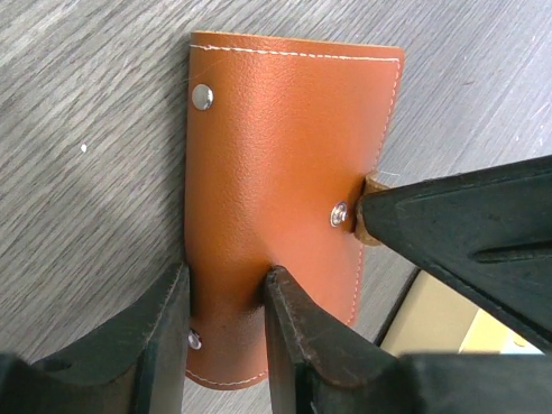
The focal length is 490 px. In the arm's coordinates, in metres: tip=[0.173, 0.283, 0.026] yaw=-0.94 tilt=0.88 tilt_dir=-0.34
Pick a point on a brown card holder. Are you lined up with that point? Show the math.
Brown card holder: pixel (291, 107)
Spot straight below the gripper: (224, 275)
Error right in the image ≈ 0.011 m
Error up in the image ≈ 0.052 m
Image right, in the arm's axes = (cos(yaw), sin(yaw)) = (cos(-0.94), sin(-0.94)) = (0.590, -0.808)
Image up, in the arm's axes = (-sin(yaw), cos(yaw)) = (0.808, 0.590)
Move = error right × image right + error up × image up = 0.011 × (0.590, -0.808) + 0.052 × (0.808, 0.590) = (0.049, 0.022) m
Goal = tip + move = (0.173, 0.283) + (0.049, 0.022) = (0.222, 0.305) m
Length of the move = √(0.049² + 0.022²) = 0.054 m
Lined up (within 0.02 m)? 0.054 ≥ 0.02, so no
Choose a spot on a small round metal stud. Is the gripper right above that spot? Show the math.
Small round metal stud: pixel (202, 95)
Spot straight below the gripper: (224, 275)
Error right in the image ≈ -0.006 m
Error up in the image ≈ 0.055 m
Image right, in the arm's axes = (cos(yaw), sin(yaw)) = (cos(-0.94), sin(-0.94)) = (0.590, -0.808)
Image up, in the arm's axes = (-sin(yaw), cos(yaw)) = (0.808, 0.590)
Move = error right × image right + error up × image up = -0.006 × (0.590, -0.808) + 0.055 × (0.808, 0.590) = (0.041, 0.037) m
Goal = tip + move = (0.173, 0.283) + (0.041, 0.037) = (0.214, 0.320) m
Length of the move = √(0.041² + 0.037²) = 0.055 m
Lined up (within 0.02 m)? 0.055 ≥ 0.02, so no
